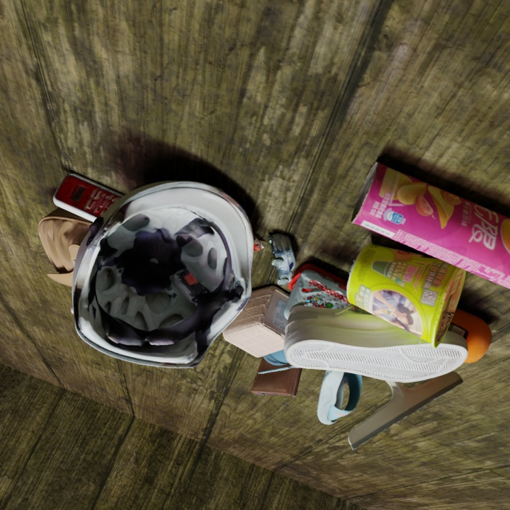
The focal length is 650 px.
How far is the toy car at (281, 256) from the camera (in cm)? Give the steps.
Edge pixels: (279, 232), (286, 285)
Real size across the line of sight ≈ 7.5 cm
Size in pixels = √((286 - 279)² + (285 - 232)²) = 53 px
Distance from the camera = focal length × real size / size in pixels = 650 × 7.5 / 53 = 92.0 cm
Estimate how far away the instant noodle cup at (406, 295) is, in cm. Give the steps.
Edge pixels: (352, 266), (456, 310)
Real size across the line of sight ≈ 13.9 cm
Size in pixels = √((456 - 352)² + (310 - 266)²) = 113 px
Distance from the camera = focal length × real size / size in pixels = 650 × 13.9 / 113 = 80.0 cm
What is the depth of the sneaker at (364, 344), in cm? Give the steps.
Edge pixels: (285, 330), (467, 358)
Real size across the line of sight ≈ 24.5 cm
Size in pixels = √((467 - 285)² + (358 - 330)²) = 184 px
Distance from the camera = focal length × real size / size in pixels = 650 × 24.5 / 184 = 86.5 cm
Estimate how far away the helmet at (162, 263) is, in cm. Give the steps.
Edge pixels: (167, 181), (168, 368)
Real size across the line of sight ≈ 25.0 cm
Size in pixels = √((168 - 167)² + (368 - 181)²) = 187 px
Distance from the camera = focal length × real size / size in pixels = 650 × 25.0 / 187 = 86.9 cm
